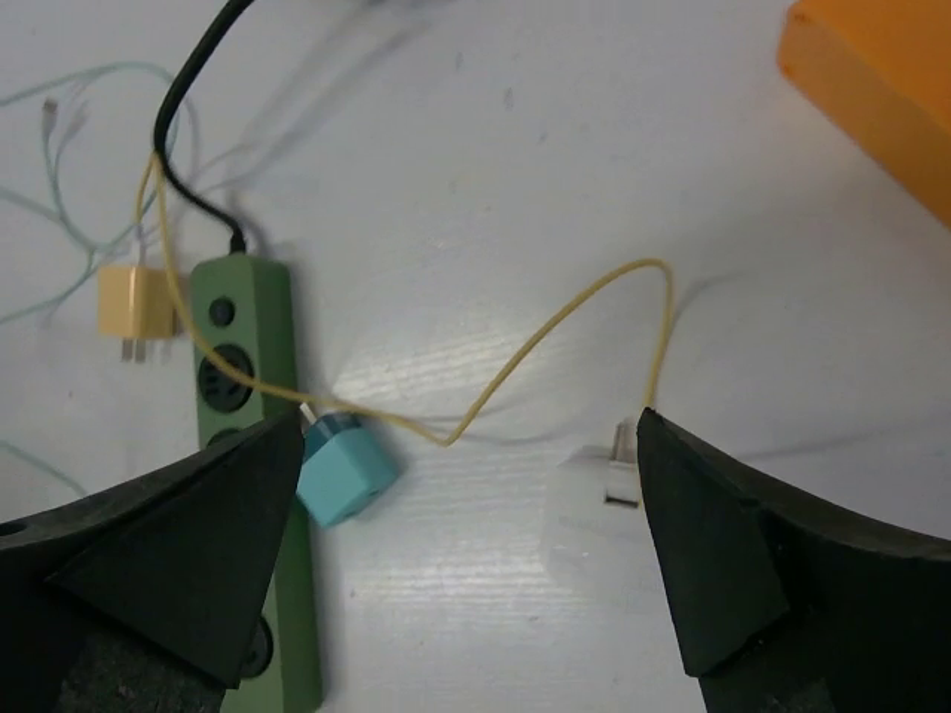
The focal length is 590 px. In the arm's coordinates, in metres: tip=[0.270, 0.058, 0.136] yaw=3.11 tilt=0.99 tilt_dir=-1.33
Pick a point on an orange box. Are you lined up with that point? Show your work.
Orange box: pixel (877, 89)
Going straight down, the gripper lands at: (584, 411)
Offset right in the picture ≈ 0.111 m
Offset up in the picture ≈ 0.113 m
Picture right, in the arm's axes = (cos(yaw), sin(yaw)) = (cos(3.11), sin(3.11)) = (-1.000, 0.032)
Picture up, in the arm's axes = (-sin(yaw), cos(yaw)) = (-0.032, -1.000)
Move = offset right * picture right + offset up * picture up = 0.111 * (-1.000, 0.032) + 0.113 * (-0.032, -1.000) = (-0.115, -0.109) m
Goal = tip + move = (0.270, 0.058) + (-0.115, -0.109) = (0.155, -0.051) m
Distance to move = sqrt((-0.115)^2 + (-0.109)^2) = 0.158 m
Lined up (within 0.02 m)? 0.158 >= 0.02, so no
